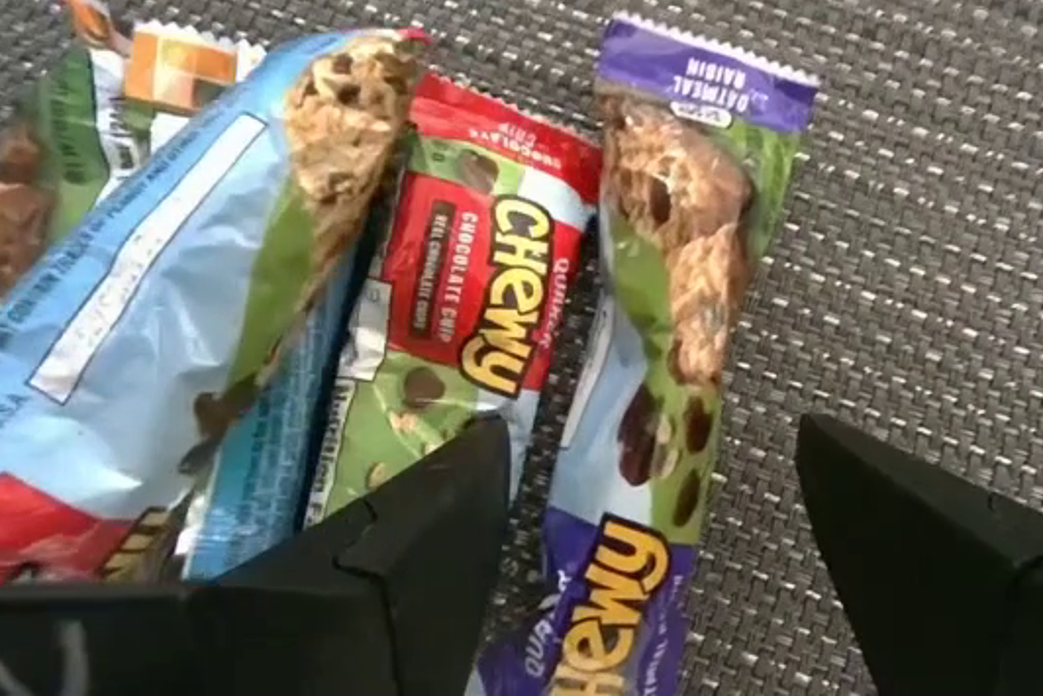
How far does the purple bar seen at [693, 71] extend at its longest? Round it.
around 4 centimeters
